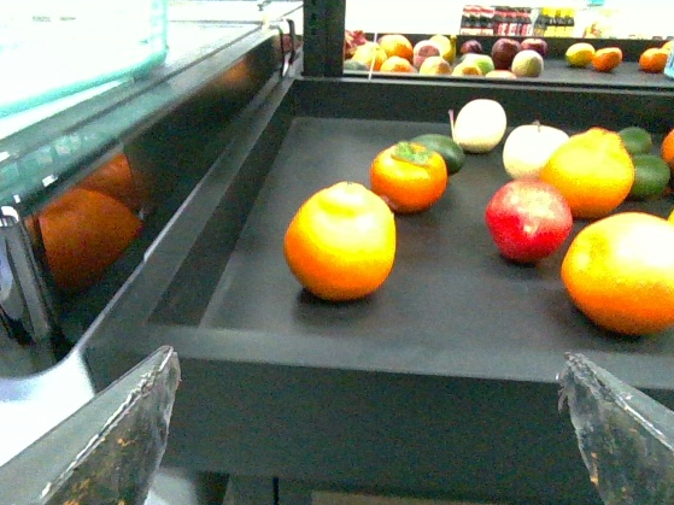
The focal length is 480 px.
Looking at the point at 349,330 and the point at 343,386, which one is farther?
the point at 349,330

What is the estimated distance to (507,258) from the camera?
0.449 meters

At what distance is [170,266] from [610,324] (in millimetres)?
300

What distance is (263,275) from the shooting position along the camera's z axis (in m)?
0.405

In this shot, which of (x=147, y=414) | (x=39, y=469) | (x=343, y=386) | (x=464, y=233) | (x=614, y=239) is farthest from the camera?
(x=464, y=233)

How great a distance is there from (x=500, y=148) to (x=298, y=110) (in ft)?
1.118

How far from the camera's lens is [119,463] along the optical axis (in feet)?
0.249

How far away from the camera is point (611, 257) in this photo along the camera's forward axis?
0.327 metres

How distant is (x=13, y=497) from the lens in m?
0.058

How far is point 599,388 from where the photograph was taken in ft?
0.282

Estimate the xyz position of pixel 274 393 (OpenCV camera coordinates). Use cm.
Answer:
(-3.1, 7.0, 23.6)

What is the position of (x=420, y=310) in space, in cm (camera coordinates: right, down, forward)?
(6.4, 4.5, 37.5)

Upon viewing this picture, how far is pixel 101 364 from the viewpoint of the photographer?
0.730 ft

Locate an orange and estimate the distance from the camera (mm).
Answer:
[339,240], 347 mm

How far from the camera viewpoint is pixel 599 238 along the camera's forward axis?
0.341 meters

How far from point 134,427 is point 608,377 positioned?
0.084 m

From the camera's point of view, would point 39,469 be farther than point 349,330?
No

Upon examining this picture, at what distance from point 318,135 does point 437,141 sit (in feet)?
0.808
